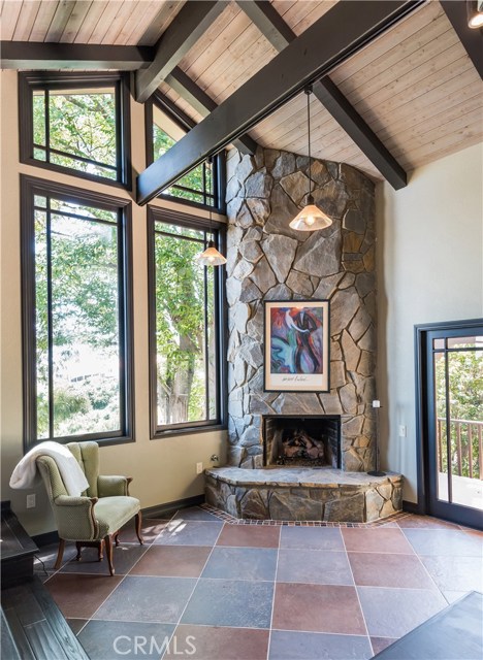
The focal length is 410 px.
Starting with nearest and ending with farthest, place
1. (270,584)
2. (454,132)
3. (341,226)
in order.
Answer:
(270,584)
(454,132)
(341,226)

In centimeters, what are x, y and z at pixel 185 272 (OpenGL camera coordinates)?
(-65, 66, -470)

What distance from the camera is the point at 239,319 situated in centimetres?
472

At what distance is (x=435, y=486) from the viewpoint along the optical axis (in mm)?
4074

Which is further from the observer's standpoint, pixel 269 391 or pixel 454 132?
pixel 269 391

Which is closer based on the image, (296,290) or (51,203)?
(51,203)

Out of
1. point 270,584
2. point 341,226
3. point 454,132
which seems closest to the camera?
point 270,584

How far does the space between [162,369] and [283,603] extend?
2.53m

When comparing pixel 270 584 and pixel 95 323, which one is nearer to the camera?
pixel 270 584

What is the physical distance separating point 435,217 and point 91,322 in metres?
3.57

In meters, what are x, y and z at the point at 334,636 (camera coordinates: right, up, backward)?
(0.53, -1.73, -2.29)

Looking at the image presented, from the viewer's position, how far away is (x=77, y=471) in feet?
10.6

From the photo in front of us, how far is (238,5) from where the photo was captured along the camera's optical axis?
3.22 meters

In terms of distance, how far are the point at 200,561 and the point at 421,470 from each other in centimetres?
238

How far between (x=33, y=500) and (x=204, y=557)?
59.8 inches

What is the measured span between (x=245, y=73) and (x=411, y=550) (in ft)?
14.7

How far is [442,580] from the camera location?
113 inches

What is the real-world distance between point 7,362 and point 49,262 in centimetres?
97

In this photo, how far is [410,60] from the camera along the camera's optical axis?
3.20 meters

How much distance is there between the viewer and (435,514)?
4.05 meters

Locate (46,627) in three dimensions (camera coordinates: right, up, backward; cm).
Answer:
(-101, -154, -211)

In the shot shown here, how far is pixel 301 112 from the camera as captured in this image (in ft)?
12.9

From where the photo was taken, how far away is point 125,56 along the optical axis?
364 cm
